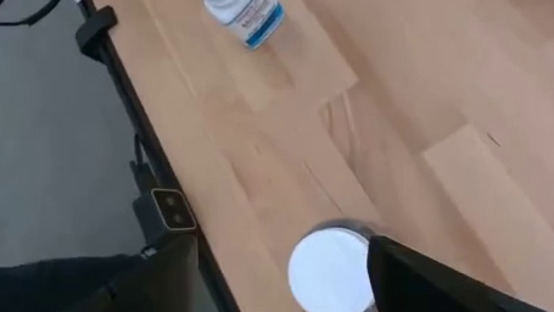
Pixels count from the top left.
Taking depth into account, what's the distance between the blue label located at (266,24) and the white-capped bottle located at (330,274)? 24.1cm.
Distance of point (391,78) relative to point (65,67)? 181.4cm.
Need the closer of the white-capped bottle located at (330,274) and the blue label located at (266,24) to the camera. The white-capped bottle.
